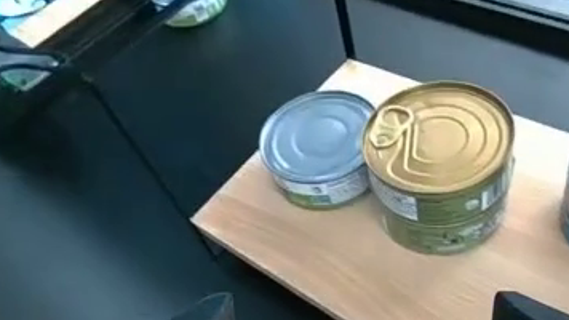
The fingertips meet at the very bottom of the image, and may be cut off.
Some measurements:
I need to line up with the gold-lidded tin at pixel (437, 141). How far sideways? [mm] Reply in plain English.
With respect to the gripper tips, the lateral displacement of the gold-lidded tin at pixel (437, 141) is 53 mm right.
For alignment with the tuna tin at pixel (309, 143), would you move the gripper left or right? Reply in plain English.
Horizontally, the tuna tin at pixel (309, 143) is offset from the gripper to the left.
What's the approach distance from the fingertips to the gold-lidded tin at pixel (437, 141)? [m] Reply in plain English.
The remaining forward travel before the fingers are even with the gold-lidded tin at pixel (437, 141) is 0.191 m.
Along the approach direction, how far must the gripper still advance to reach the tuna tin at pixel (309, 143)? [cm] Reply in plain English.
The along-axis distance from the fingertips to the tuna tin at pixel (309, 143) works out to 25.7 cm.
